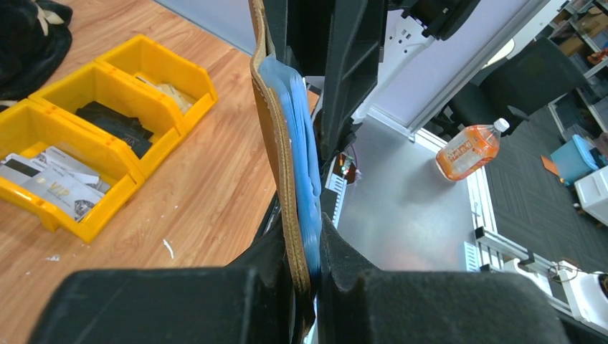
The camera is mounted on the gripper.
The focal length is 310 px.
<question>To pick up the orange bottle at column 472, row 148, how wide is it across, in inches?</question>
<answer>roughly 4.1 inches</answer>
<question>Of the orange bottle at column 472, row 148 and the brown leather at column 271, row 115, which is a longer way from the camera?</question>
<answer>I think the orange bottle.</answer>
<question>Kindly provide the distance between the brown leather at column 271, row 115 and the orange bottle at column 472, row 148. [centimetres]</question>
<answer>roughly 82.4 centimetres</answer>
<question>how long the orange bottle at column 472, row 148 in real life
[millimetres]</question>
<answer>Around 203 millimetres long.</answer>
